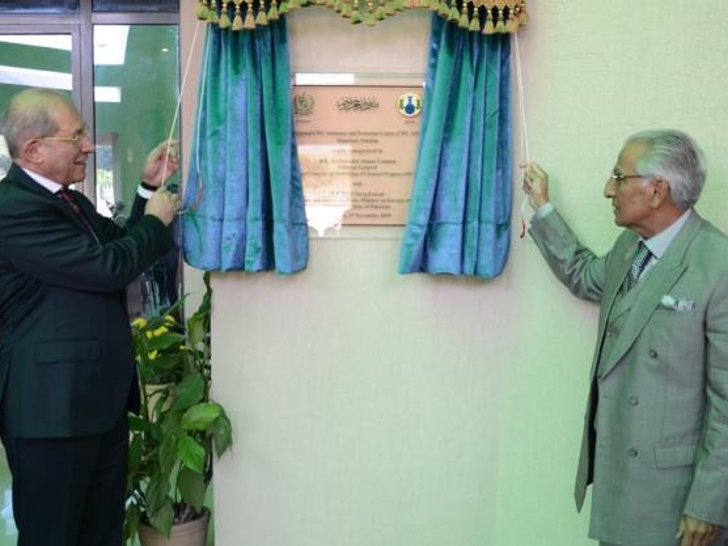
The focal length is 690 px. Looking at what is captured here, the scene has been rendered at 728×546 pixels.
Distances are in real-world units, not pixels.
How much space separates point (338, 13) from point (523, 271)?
89cm

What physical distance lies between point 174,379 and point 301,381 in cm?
73

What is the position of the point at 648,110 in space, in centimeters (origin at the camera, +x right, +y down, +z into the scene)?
(76, -43, 181)

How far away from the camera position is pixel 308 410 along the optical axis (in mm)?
2087

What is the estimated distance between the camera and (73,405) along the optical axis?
169cm

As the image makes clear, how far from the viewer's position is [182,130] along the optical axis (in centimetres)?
326

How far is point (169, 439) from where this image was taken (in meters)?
2.10

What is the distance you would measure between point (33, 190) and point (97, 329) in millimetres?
369

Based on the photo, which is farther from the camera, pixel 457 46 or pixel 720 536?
pixel 457 46

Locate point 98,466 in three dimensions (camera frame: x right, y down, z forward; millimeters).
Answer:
(-719, 526, 1881)

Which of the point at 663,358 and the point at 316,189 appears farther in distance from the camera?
the point at 316,189

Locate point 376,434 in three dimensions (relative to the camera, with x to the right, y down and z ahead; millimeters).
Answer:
(38, 491, 2090)

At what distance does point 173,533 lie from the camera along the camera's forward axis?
2293mm

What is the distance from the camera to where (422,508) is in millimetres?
2111

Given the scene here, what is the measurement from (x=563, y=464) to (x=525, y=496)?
16cm

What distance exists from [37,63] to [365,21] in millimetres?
3534

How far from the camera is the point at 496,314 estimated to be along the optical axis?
2.03 metres

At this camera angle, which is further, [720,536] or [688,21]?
[688,21]

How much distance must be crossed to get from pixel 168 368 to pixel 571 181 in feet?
4.92

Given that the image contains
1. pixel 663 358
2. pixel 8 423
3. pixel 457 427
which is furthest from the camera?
pixel 457 427

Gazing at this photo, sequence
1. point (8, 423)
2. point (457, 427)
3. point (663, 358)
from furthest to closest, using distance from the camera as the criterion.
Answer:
point (457, 427)
point (8, 423)
point (663, 358)

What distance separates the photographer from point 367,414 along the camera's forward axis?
208 centimetres

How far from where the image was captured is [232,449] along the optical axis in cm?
211
